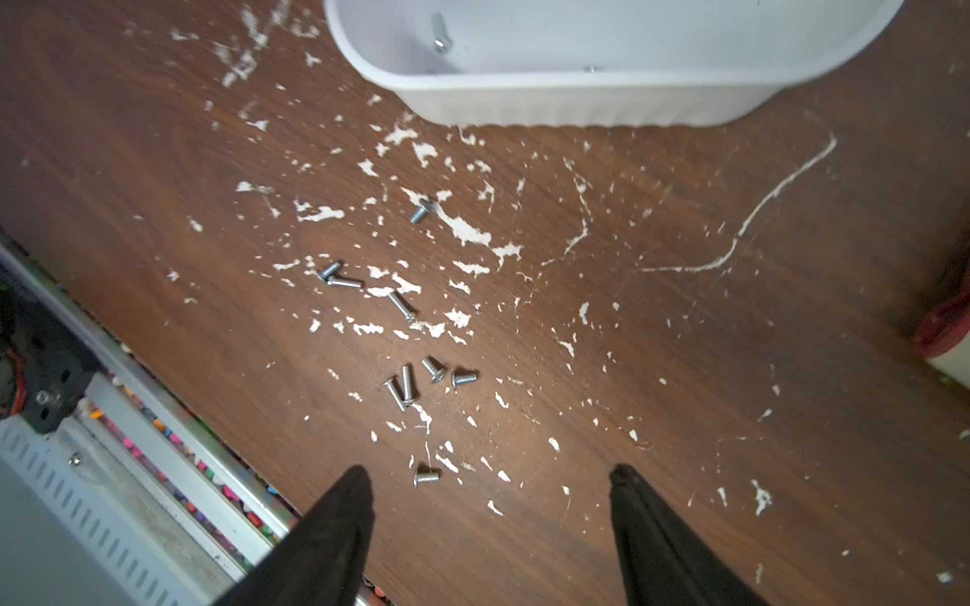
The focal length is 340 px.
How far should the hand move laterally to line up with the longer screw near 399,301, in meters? 0.060 meters to the left.
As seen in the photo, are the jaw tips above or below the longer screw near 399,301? Below.
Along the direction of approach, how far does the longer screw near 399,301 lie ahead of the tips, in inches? ~5.4 inches.
